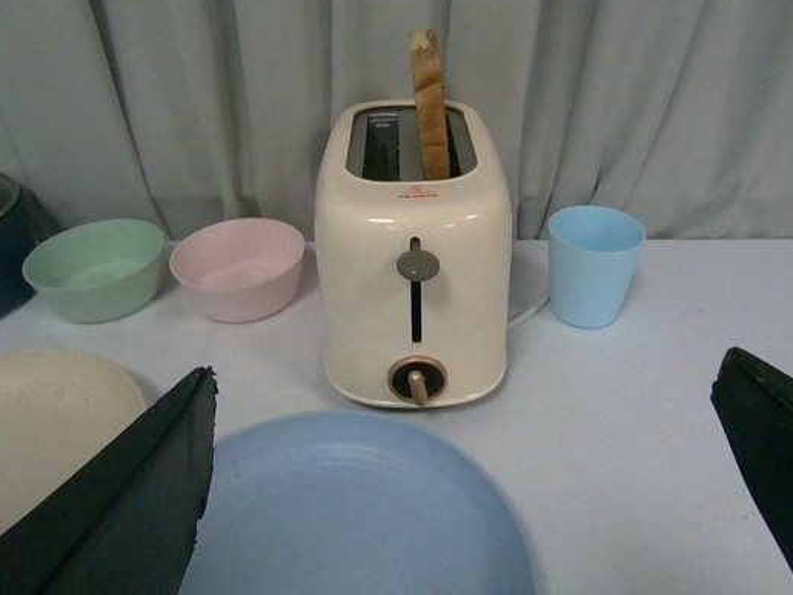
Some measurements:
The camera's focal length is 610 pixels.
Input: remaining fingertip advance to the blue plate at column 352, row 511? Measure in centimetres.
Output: around 15.3cm
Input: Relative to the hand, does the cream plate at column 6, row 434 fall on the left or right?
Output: left
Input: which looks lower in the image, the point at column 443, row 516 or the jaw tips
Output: the point at column 443, row 516
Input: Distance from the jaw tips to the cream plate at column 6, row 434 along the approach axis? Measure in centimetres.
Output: around 21.3cm
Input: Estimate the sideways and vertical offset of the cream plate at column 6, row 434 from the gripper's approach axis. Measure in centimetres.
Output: left: 27.2cm, down: 25.7cm
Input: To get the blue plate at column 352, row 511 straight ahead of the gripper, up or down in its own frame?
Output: down
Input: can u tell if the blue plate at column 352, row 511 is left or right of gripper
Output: left
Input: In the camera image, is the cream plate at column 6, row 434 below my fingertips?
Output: yes
